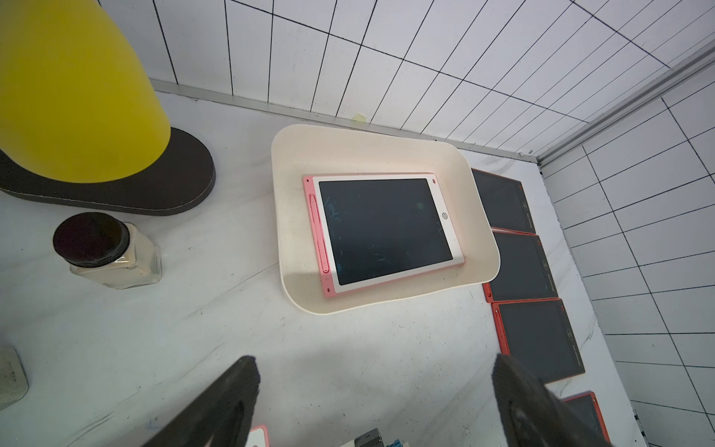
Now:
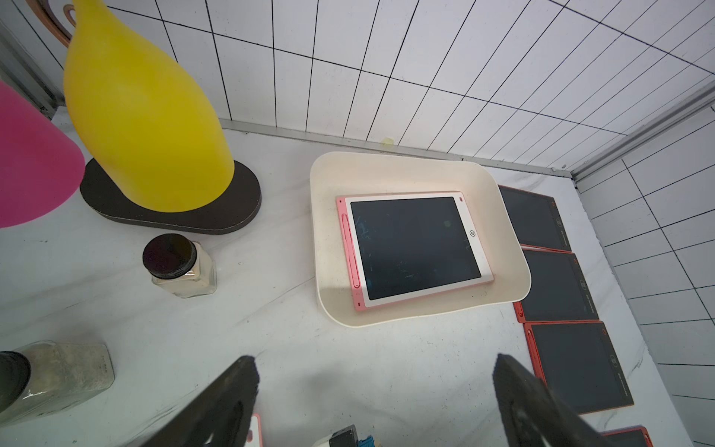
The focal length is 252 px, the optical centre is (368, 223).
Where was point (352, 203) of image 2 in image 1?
[320, 183]
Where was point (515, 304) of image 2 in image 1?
[484, 285]
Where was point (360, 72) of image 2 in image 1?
[328, 35]
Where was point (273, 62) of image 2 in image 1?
[225, 15]
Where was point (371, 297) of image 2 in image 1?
[341, 282]
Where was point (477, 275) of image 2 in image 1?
[449, 257]
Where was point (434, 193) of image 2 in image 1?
[407, 174]
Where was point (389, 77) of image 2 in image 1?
[360, 45]
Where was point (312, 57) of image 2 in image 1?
[272, 13]
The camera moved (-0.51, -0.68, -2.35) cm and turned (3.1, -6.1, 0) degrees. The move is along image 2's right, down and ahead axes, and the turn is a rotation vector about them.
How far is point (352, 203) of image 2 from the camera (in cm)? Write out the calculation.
Same point in image 1: (320, 183)
Lens distortion: small
Corrected for the turn = (320, 183) rotated by (-3.1, 6.1, 0) degrees = (348, 197)
Disparity in y = 197 − 203 = -6 px, too small to triangulate
Estimated depth ≈ 44.3 cm
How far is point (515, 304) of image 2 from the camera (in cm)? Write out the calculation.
Same point in image 1: (484, 285)
Lens distortion: small
Corrected for the turn = (484, 285) rotated by (-3.1, 6.1, 0) degrees = (520, 304)
Disparity in x = 520 − 515 = 5 px, too small to triangulate
Estimated depth ≈ 48.7 cm
